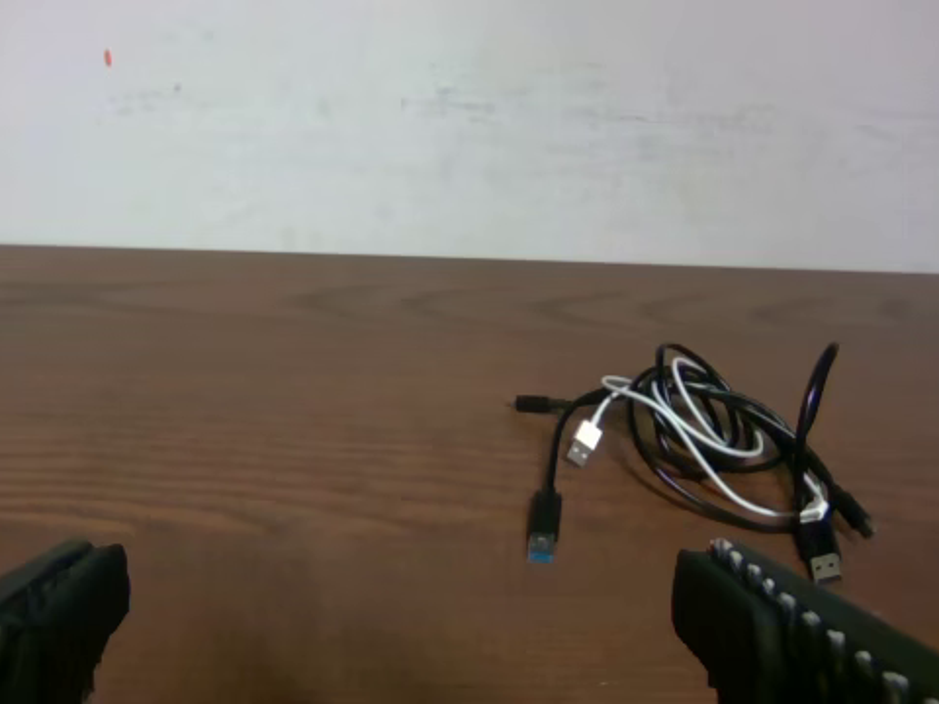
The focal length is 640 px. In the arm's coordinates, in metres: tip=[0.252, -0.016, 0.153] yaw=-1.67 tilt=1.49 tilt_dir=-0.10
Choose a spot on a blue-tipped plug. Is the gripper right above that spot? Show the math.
Blue-tipped plug: pixel (544, 532)
Spot straight below the gripper: below the picture
Offset right in the picture ≈ 0.081 m
Offset up in the picture ≈ 0.165 m
Picture right, in the arm's axes = (cos(yaw), sin(yaw)) = (cos(-1.67), sin(-1.67)) = (-0.099, -0.995)
Picture up, in the arm's axes = (-sin(yaw), cos(yaw)) = (0.995, -0.099)
Move = offset right * picture right + offset up * picture up = 0.081 * (-0.099, -0.995) + 0.165 * (0.995, -0.099) = (0.156, -0.097) m
Goal = tip + move = (0.252, -0.016) + (0.156, -0.097) = (0.408, -0.113) m
Distance to move = sqrt(0.156^2 + (-0.097)^2) = 0.184 m
Lined up (within 0.02 m)? 0.184 >= 0.02, so no
